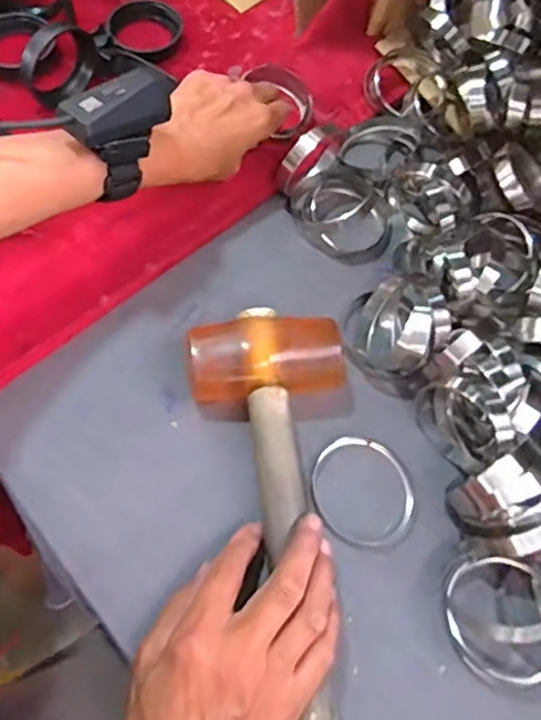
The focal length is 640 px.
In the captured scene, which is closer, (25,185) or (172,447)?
(25,185)

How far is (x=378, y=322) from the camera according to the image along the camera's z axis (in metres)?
0.519

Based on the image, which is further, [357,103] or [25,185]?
[357,103]

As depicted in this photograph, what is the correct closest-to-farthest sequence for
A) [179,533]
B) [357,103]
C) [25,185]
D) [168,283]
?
1. [25,185]
2. [179,533]
3. [168,283]
4. [357,103]

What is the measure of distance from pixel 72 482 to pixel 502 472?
27.7cm

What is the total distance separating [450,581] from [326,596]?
100mm

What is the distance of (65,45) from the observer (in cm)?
52.8

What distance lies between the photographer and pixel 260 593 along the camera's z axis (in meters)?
0.388

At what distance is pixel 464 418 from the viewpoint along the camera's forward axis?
50.2cm

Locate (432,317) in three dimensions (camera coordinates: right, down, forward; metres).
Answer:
(0.111, -0.032, 0.462)

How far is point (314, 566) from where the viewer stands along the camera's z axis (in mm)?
405

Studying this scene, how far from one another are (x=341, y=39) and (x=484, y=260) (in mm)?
289

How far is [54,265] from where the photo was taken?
0.470m

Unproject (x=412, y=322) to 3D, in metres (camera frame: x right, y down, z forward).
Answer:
(0.097, -0.029, 0.462)

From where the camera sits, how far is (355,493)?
47.8 cm

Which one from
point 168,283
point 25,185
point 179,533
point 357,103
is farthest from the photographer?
point 357,103

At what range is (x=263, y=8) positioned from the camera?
0.618 metres

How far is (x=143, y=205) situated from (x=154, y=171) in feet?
0.288

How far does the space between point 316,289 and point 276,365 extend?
107 mm

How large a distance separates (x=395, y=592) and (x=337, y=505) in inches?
2.48

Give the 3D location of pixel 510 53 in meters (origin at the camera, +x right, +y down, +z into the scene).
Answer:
(0.214, -0.275, 0.564)

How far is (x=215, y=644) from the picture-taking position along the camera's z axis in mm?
372

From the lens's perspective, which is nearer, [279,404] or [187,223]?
[279,404]
